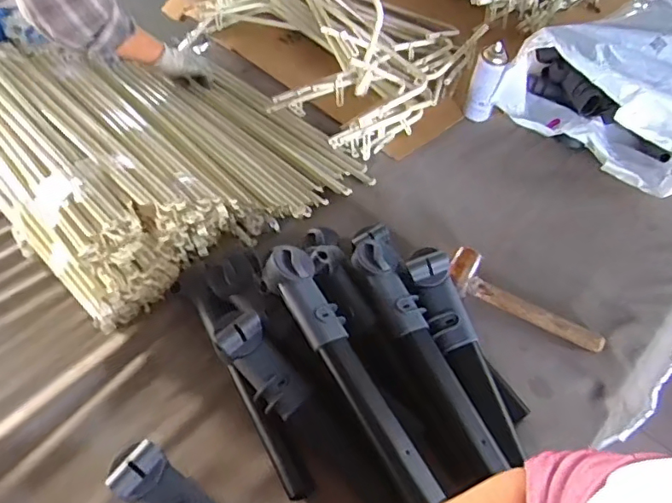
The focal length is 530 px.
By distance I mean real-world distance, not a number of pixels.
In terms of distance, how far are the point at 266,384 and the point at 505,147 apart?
751mm

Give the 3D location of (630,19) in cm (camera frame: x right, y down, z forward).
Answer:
(70.4, -55.5, 116.9)

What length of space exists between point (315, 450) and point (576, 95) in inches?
33.87

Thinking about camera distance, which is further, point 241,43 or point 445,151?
point 241,43

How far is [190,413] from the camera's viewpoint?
31.48 inches

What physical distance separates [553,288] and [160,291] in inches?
25.84

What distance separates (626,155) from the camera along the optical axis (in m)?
1.039

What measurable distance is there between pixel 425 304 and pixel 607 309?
1.000 ft

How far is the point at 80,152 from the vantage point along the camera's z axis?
88.7cm

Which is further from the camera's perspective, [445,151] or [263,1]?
[263,1]

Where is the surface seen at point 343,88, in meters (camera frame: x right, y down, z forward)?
(0.017, -0.355, 1.128)

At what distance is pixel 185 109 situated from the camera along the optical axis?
46.31 inches

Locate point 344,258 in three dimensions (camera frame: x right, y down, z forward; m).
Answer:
(0.015, 0.010, 0.834)

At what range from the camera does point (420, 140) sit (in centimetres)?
111.4

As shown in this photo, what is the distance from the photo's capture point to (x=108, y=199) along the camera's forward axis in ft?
2.650

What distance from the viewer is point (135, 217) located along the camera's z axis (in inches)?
31.63

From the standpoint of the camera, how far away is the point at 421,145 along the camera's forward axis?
108.4 cm

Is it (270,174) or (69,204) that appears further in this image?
(270,174)

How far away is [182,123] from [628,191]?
91.8 cm

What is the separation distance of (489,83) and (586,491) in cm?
91.7

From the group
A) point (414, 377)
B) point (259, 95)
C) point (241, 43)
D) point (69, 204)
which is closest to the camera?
point (414, 377)

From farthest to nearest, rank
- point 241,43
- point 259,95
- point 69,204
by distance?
1. point 241,43
2. point 259,95
3. point 69,204

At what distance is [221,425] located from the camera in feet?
2.582
